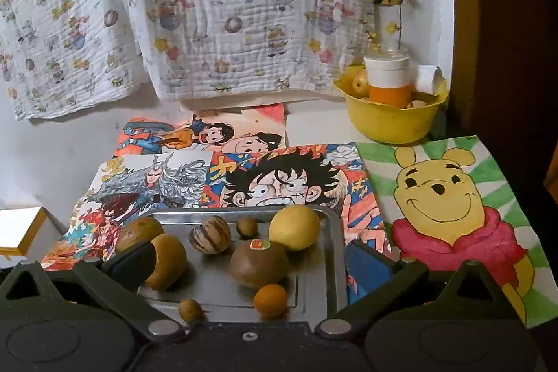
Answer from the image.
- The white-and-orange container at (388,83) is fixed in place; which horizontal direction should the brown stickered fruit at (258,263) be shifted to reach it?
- Right.
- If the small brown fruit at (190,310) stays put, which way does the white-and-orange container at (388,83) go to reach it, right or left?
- Left.
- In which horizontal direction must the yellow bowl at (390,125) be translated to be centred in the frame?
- Left.
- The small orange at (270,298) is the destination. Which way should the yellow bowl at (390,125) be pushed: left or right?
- Left.
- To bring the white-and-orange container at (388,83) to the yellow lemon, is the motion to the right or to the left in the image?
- Left.
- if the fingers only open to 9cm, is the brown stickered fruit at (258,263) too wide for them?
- No.
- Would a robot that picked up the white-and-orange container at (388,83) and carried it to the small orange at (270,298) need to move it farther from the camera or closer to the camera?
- Closer.
